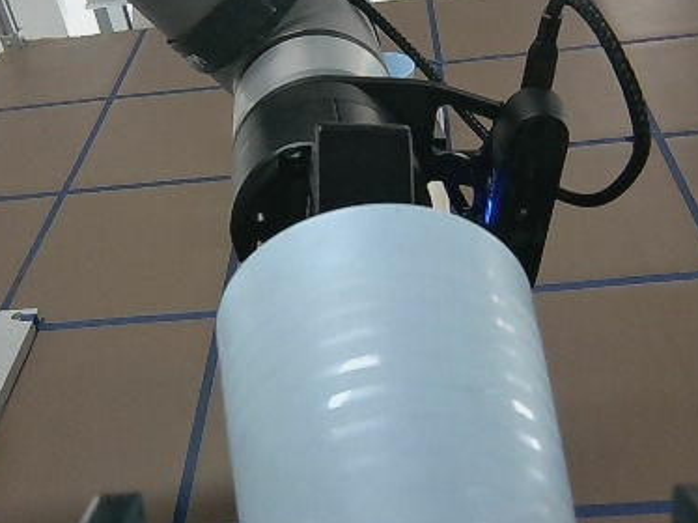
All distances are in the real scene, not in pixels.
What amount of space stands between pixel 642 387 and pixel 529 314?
0.576 metres

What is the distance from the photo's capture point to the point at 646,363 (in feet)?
2.433

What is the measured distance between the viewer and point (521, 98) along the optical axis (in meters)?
0.315

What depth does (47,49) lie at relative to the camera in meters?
1.423

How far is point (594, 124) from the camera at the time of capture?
1.029 metres

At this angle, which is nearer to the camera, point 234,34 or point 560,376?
point 234,34

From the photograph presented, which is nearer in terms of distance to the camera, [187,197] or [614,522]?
[614,522]

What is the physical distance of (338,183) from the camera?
0.239 m

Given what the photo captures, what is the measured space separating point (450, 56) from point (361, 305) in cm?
108.9

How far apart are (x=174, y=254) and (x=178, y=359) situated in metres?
0.161

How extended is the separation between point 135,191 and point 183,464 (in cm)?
43.3

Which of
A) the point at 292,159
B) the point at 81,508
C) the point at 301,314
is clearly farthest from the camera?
the point at 81,508

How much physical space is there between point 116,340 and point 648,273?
51.3 centimetres

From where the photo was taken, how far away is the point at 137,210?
3.354 ft

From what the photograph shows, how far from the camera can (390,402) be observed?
0.158m

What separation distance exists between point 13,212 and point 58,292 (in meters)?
0.191

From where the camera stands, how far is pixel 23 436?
2.534 feet

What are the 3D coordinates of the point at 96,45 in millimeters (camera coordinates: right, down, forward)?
(-418, -356, 1410)

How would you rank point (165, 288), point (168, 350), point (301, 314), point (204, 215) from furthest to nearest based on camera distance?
point (204, 215) → point (165, 288) → point (168, 350) → point (301, 314)

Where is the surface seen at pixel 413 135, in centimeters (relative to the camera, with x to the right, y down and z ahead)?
(2.6, -5.1, 34.6)

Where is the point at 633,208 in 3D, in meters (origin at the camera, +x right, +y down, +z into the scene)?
(0.295, -0.055, 0.901)

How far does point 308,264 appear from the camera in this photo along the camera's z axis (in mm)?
187

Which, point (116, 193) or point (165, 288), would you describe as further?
point (116, 193)
